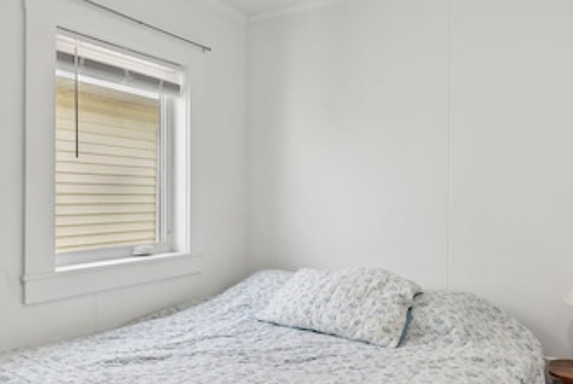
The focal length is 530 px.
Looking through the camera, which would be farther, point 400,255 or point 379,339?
point 400,255

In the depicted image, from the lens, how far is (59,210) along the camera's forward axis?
2285mm

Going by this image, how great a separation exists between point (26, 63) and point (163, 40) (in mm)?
878

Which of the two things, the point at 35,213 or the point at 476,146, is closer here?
the point at 35,213

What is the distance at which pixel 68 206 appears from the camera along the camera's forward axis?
2331 millimetres

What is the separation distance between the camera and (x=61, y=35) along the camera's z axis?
7.28 ft

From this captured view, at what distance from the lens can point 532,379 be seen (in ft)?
7.35

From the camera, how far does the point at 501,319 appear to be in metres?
2.60

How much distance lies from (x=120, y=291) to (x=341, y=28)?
1976 mm

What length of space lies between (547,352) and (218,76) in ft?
7.35

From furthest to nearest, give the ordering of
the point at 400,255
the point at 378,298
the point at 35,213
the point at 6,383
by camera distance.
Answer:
1. the point at 400,255
2. the point at 378,298
3. the point at 35,213
4. the point at 6,383

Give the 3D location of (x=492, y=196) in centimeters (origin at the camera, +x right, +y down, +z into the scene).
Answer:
(100, 3, 286)

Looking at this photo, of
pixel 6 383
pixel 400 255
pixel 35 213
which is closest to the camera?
pixel 6 383

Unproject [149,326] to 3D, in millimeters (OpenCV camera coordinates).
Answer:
(-639, 625, 2379)

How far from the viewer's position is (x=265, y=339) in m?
2.33

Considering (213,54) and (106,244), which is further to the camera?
(213,54)

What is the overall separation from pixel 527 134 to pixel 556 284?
28.6 inches

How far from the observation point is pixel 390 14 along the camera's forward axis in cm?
310

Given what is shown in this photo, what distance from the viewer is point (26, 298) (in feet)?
6.55

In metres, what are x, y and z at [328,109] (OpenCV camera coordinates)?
(0.23, -0.49, 3.26)

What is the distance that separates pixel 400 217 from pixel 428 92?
2.23 ft

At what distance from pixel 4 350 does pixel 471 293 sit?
7.32 ft

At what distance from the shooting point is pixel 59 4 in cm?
216
